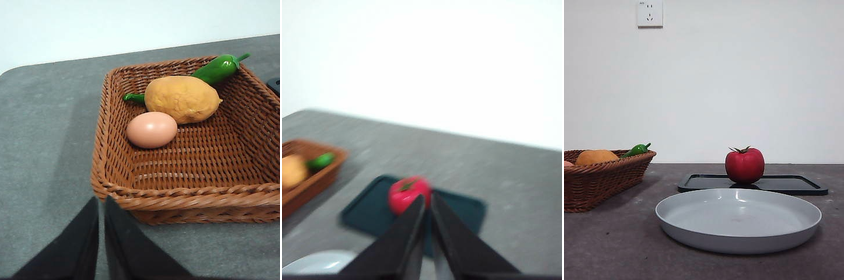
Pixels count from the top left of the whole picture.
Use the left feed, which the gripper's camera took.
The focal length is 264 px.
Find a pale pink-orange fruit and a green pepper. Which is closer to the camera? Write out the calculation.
Pale pink-orange fruit: pixel (151, 129), depth ≈ 30.1 cm
Green pepper: pixel (215, 69), depth ≈ 36.4 cm
Compare the depths: 30.1 < 36.4
Closer: pale pink-orange fruit
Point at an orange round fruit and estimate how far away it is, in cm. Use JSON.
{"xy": [183, 98], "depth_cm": 32.1}
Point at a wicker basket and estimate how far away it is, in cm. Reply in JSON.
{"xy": [115, 169], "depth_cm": 25.5}
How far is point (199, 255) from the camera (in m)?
0.217
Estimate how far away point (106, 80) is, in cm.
39.7
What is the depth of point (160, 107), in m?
0.336
